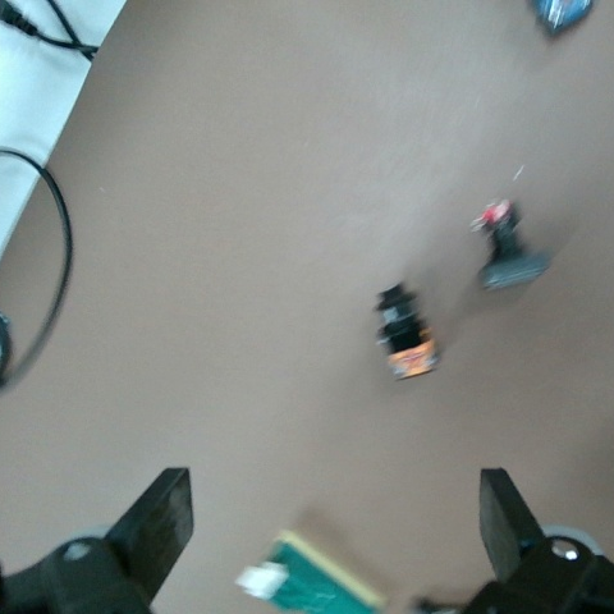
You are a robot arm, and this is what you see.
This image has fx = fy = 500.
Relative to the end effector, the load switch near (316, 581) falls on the left.
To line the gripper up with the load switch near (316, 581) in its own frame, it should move 31 mm to the left and 237 mm down.
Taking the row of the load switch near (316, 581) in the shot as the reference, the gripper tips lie above it.
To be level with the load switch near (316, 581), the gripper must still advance 284 mm.
